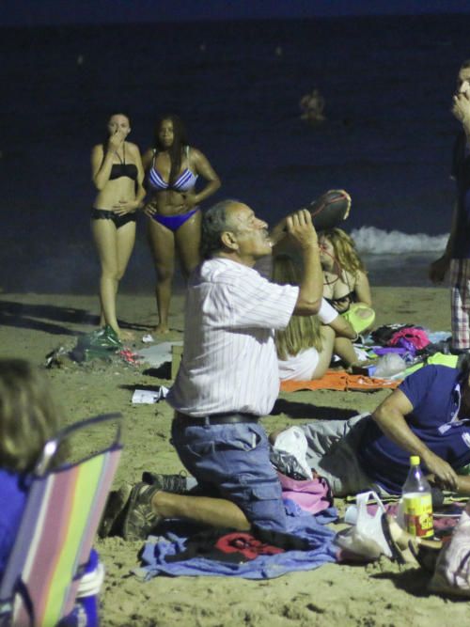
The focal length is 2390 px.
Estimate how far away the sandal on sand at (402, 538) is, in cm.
939.8
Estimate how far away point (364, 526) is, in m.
9.469
